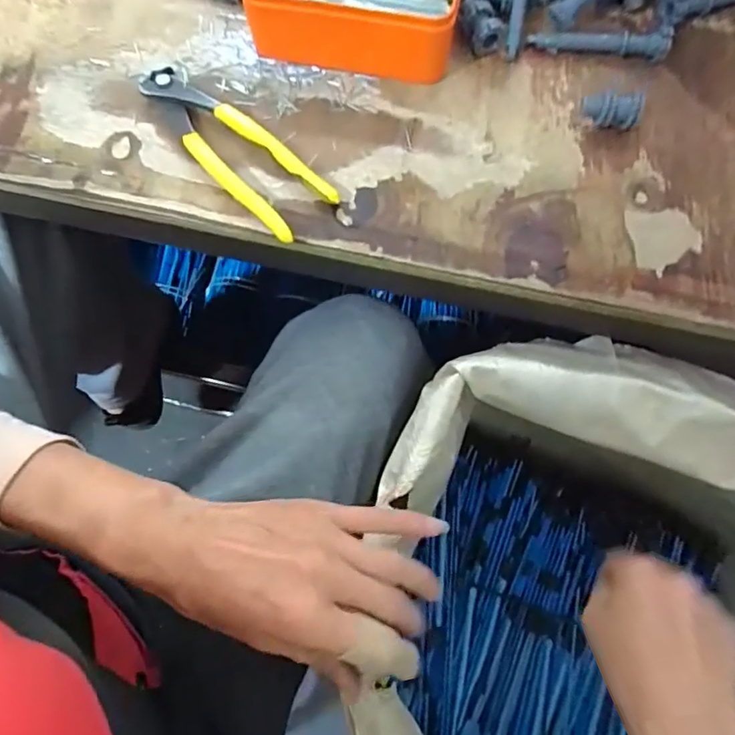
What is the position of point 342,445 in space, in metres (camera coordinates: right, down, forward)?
(-0.018, 0.057, 0.386)

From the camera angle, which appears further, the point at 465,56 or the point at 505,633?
the point at 505,633

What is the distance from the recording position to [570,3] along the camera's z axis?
14.64 inches

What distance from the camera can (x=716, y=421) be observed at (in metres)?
0.334

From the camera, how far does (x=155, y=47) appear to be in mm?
395

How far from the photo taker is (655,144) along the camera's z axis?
0.358 meters

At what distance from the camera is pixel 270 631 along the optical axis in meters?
0.262

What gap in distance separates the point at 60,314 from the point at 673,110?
74.6cm

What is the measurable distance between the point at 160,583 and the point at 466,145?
0.330m

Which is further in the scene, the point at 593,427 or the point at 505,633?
the point at 505,633

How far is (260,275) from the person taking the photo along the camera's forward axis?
41.37 inches

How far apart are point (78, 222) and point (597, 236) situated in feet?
1.224

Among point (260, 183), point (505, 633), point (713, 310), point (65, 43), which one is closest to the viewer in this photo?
point (713, 310)

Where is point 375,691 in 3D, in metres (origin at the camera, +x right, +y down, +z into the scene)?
(0.005, 0.195, 0.318)

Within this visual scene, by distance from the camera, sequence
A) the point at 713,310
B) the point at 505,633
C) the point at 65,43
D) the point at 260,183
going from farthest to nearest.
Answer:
the point at 505,633 → the point at 65,43 → the point at 260,183 → the point at 713,310

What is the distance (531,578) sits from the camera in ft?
1.729

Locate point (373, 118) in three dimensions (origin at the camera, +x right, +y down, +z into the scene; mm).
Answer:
(4, -177, 375)

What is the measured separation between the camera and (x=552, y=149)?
36.3 cm

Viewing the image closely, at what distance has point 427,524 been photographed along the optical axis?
307 millimetres

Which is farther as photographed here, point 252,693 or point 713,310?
point 252,693

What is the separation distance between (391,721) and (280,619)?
5.27 inches

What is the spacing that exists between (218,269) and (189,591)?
0.886 metres

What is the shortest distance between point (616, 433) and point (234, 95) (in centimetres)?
35.5
